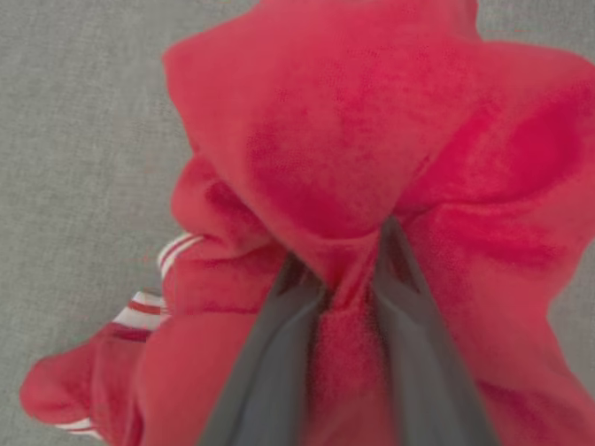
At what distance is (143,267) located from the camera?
0.212 m

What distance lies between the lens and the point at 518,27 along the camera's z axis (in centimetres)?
19.6

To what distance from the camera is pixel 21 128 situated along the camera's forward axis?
0.240 metres

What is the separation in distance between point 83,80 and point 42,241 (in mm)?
82

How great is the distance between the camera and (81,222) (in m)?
0.223

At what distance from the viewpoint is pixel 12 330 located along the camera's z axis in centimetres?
22.4

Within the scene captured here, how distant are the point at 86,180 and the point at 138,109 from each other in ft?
0.139

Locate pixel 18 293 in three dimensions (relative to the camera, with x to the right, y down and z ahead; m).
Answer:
(-0.130, 0.033, 0.226)

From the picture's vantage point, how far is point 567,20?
193mm

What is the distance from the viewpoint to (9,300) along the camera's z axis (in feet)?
0.745

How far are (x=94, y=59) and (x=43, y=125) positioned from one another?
42mm

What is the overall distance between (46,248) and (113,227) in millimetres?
35

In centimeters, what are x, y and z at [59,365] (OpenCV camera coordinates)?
(-9.4, 5.7, 19.2)

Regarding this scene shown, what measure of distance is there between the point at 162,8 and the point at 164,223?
113 mm

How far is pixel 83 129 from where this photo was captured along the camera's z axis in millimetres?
230

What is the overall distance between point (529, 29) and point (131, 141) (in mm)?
204

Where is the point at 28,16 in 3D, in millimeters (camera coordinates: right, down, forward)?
(-147, -114, 252)

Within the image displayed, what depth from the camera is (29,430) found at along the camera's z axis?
21.5cm
